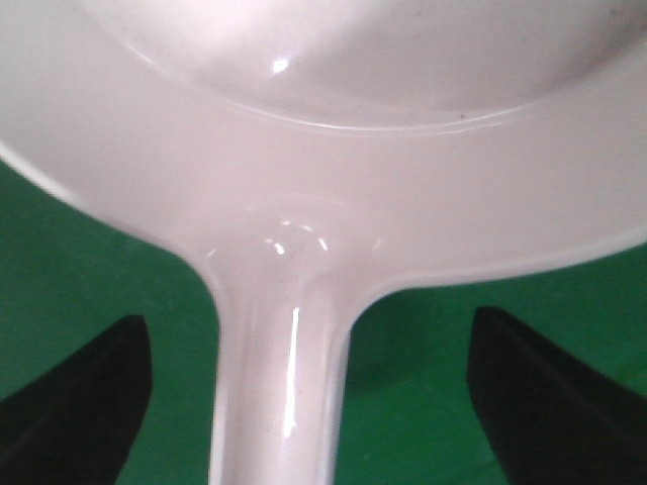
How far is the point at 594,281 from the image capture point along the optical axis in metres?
0.168

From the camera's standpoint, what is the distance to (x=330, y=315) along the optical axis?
0.362 ft

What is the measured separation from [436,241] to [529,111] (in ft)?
0.191

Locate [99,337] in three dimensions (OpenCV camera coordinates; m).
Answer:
(-0.043, 0.024, 0.105)

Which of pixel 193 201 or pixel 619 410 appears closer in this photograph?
pixel 619 410

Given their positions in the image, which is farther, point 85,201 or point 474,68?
point 474,68

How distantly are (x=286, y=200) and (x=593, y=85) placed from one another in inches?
3.55

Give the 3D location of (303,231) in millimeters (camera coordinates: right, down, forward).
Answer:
(-1, 3, 118)

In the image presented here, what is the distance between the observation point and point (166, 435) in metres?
0.249

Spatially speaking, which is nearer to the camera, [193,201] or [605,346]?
[193,201]

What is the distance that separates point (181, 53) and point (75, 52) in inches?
1.18

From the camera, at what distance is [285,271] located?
0.368ft

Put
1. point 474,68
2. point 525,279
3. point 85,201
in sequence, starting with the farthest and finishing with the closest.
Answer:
point 525,279 > point 474,68 > point 85,201

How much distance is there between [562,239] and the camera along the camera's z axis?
10.6 cm

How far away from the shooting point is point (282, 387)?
0.106 metres

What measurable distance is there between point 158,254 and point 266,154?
89mm

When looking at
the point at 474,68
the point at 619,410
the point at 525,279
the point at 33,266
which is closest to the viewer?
the point at 619,410

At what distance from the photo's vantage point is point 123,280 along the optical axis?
20.8 centimetres

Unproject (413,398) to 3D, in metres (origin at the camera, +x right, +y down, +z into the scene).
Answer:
(0.043, 0.072, 0.203)

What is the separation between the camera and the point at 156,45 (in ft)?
0.505

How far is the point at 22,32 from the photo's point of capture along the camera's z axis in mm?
131

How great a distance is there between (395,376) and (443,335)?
0.092ft

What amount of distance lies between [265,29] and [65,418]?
0.117 m
